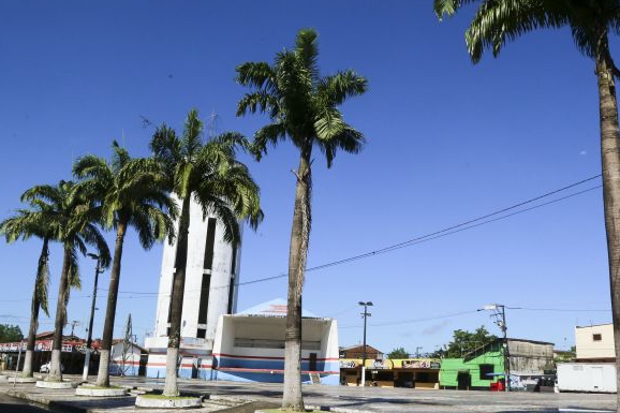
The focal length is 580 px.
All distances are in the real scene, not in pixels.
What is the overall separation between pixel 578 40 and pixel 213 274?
5119 cm

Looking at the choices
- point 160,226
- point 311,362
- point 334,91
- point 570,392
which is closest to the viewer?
point 334,91

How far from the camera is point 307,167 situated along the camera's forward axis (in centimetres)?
1858

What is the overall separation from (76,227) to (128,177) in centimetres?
1144

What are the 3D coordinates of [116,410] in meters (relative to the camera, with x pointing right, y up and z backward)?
(-6.59, -6.96, -20.61)

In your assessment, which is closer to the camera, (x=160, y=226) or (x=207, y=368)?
(x=160, y=226)

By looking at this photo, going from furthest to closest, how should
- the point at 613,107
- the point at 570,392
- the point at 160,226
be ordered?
the point at 570,392 > the point at 160,226 > the point at 613,107

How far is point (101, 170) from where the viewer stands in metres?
31.6

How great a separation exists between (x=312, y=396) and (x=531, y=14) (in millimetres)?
25184

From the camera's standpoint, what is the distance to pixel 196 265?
197 ft

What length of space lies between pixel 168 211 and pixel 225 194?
6149 millimetres

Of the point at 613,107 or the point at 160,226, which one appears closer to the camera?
the point at 613,107

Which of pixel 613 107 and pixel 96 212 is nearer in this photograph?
pixel 613 107

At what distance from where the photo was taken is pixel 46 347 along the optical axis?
69.5 meters

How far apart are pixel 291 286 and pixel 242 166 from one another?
753 cm

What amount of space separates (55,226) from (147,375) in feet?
83.2

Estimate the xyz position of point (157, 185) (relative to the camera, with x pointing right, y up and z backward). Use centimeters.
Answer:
(-655, 94, -2556)

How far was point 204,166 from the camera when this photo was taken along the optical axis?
2400 cm

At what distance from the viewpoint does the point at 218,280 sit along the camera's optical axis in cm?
6038

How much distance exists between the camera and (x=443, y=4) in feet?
40.6

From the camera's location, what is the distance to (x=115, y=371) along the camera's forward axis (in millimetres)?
69740

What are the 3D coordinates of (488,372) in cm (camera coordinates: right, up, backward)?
(1916, -1784, -6136)

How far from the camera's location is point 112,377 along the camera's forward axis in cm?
5905
